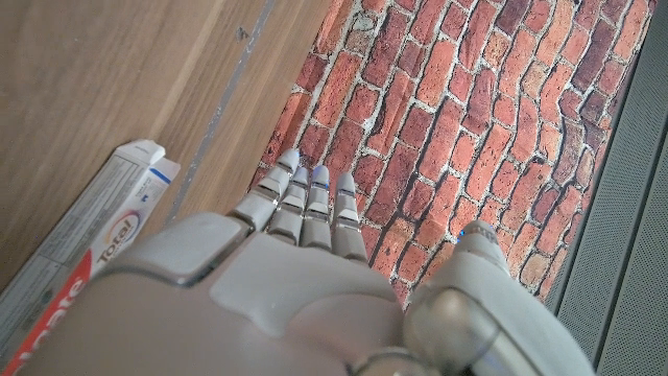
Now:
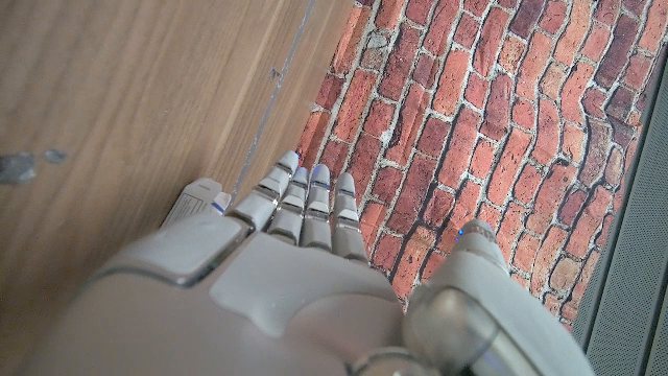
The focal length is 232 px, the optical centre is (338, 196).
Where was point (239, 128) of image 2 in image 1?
[196, 90]
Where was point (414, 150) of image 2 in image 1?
[397, 140]
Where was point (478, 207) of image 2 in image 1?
[457, 201]
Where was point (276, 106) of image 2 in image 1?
[245, 74]
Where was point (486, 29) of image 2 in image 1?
[474, 22]
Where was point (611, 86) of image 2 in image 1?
[586, 89]
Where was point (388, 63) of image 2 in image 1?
[374, 47]
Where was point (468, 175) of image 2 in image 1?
[448, 168]
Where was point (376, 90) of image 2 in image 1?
[360, 74]
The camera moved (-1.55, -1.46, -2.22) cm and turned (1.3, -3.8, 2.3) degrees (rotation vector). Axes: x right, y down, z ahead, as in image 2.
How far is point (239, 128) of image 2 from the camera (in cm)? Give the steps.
In image 1: (196, 90)
Lens distortion: small, but non-square pixels can throw off triangulation
Estimated depth ≈ 25.4 cm
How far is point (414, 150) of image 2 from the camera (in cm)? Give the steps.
In image 1: (397, 140)
Lens distortion: small
Corrected for the turn = (397, 140) rotated by (-1.3, 3.8, -2.3) degrees = (411, 142)
Shift in y = 142 - 150 = -8 px, too small to triangulate
Estimated depth ≈ 57.0 cm
